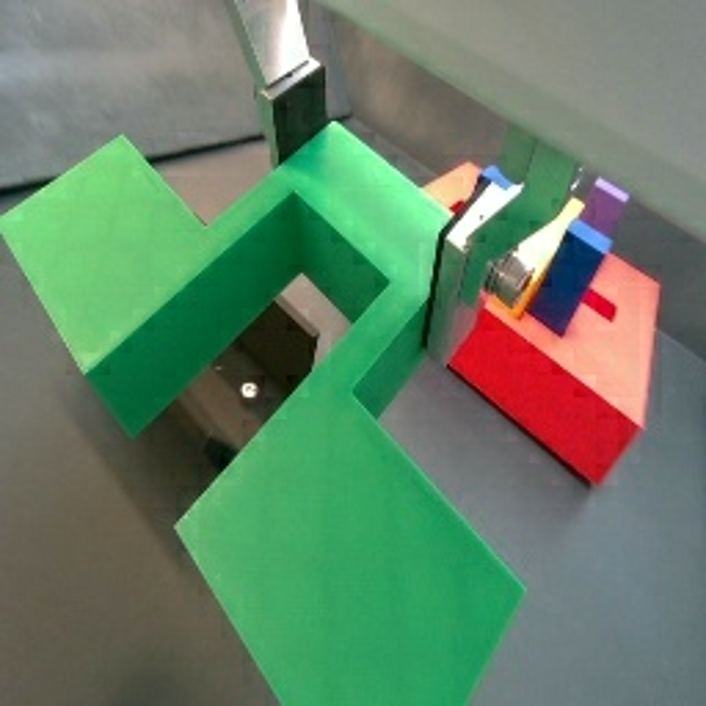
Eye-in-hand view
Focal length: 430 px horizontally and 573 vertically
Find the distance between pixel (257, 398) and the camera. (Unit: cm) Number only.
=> 28
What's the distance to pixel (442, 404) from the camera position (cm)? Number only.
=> 33
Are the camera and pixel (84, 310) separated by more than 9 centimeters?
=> Yep
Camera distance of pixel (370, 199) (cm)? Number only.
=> 15
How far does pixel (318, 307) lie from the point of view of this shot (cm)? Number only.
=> 36
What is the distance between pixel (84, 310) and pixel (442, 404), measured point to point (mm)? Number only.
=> 259
